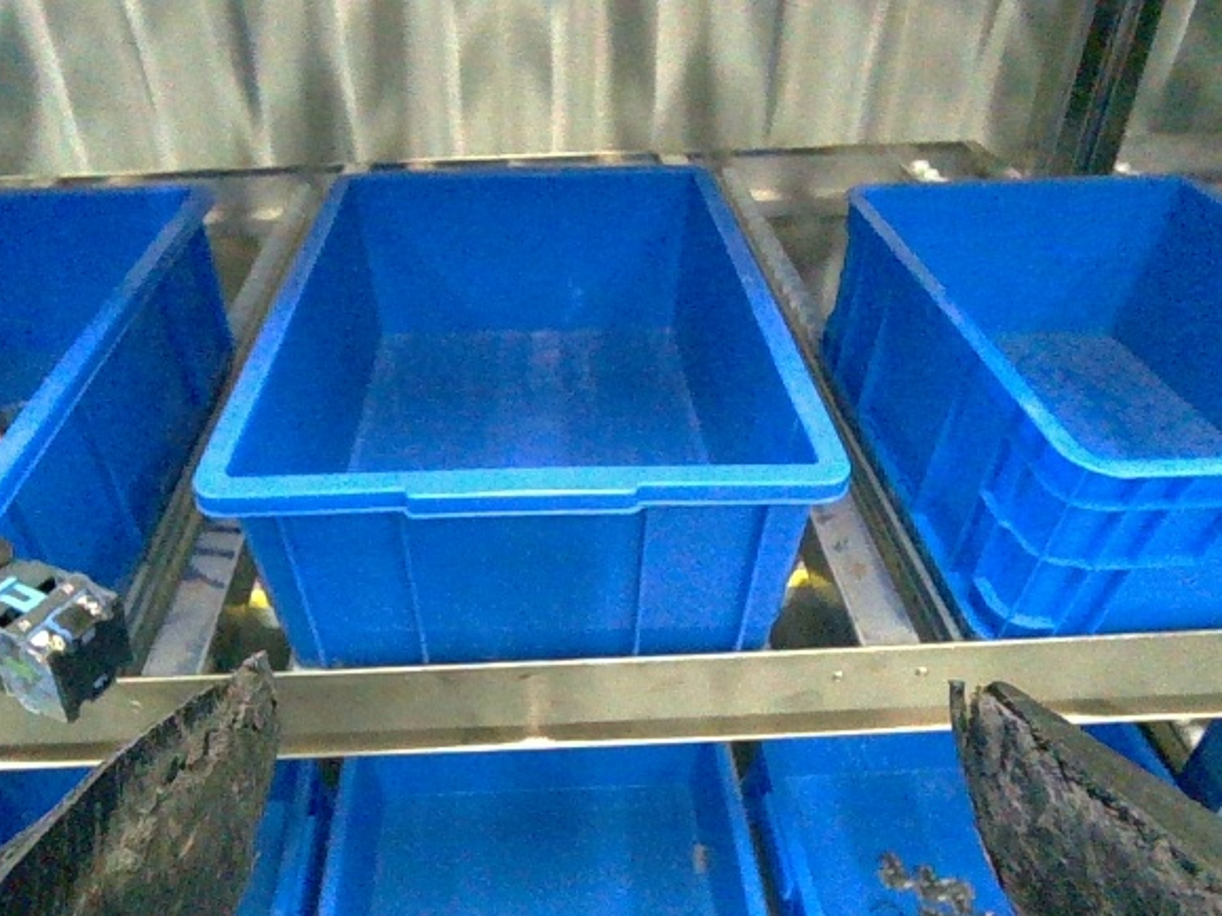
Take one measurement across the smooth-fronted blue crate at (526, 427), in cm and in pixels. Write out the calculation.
Real span ≈ 34.8 cm
Opposite edges: (218, 424), (819, 403)
Span in the image = √((819 − 218)² + (424 − 403)²) = 601 px
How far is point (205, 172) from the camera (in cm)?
122.0
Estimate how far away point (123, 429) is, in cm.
60.4
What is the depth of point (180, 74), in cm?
115.6
